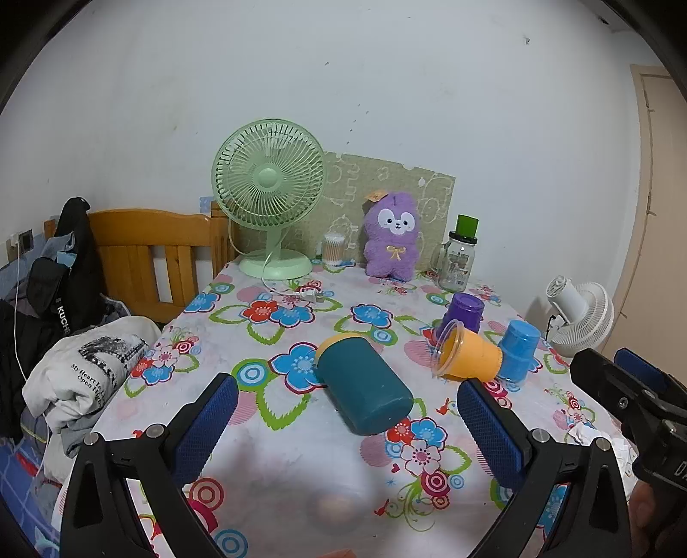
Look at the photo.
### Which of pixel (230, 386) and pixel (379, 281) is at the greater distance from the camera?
pixel (379, 281)

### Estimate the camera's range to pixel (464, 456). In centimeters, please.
21.6 centimetres

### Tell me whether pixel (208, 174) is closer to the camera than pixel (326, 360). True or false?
false

